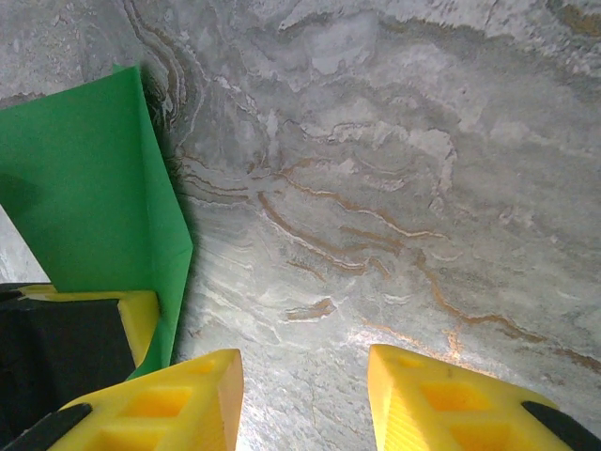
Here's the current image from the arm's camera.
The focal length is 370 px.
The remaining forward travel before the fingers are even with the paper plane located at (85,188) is 3.9 inches.
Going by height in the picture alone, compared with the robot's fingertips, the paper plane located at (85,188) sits higher.
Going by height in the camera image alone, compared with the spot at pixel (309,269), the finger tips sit lower.
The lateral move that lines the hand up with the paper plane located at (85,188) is 4.2 inches left.
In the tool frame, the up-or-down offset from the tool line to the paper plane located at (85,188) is 0.5 inches up.
